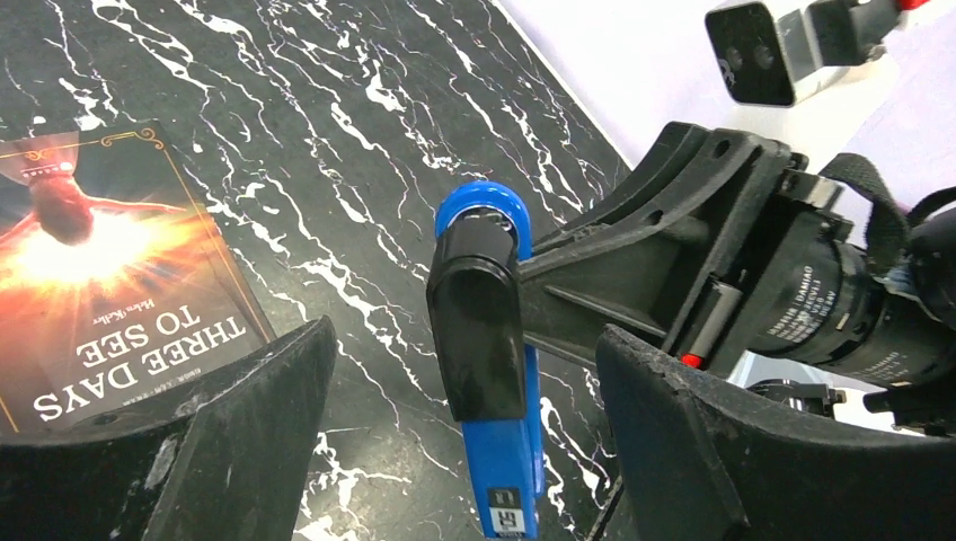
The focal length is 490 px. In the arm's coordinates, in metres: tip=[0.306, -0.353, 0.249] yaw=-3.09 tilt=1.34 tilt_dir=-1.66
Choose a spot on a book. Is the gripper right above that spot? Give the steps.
Book: pixel (131, 310)
Spot straight below the gripper: (461, 333)
Offset right in the image ≈ -0.109 m
Offset up in the image ≈ 0.055 m
Image right, in the arm's axes = (cos(yaw), sin(yaw)) = (cos(-3.09), sin(-3.09)) = (-0.999, -0.052)
Image up, in the arm's axes = (-sin(yaw), cos(yaw)) = (0.052, -0.999)
Move = offset right × image right + offset up × image up = -0.109 × (-0.999, -0.052) + 0.055 × (0.052, -0.999) = (0.112, -0.049) m
Goal = tip + move = (0.306, -0.353) + (0.112, -0.049) = (0.418, -0.402) m
Distance to move = √(0.112² + (-0.049)²) = 0.122 m
Lined up (within 0.02 m)? 0.122 ≥ 0.02, so no
